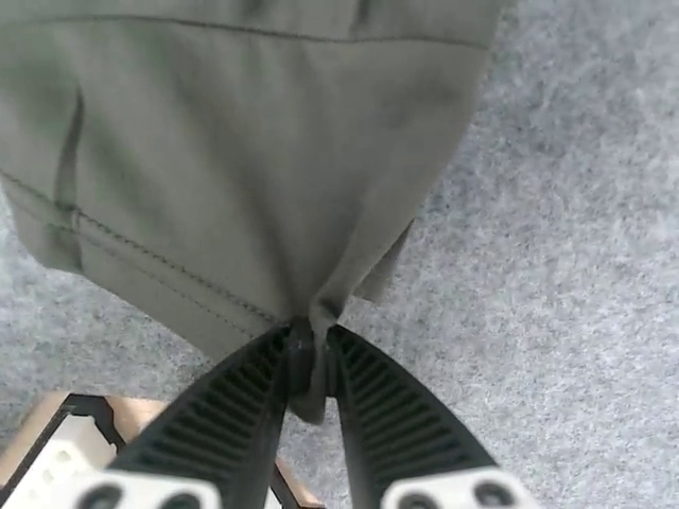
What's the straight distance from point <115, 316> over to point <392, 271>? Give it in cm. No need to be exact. Approximately 10 cm.
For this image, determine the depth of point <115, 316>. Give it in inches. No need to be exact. Approximately 7 in.
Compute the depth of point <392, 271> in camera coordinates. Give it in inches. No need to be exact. Approximately 7 in.
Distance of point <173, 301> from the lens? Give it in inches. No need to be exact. Approximately 7 in.
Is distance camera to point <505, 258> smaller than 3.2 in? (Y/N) N.
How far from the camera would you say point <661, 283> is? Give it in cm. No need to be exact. Approximately 19 cm.
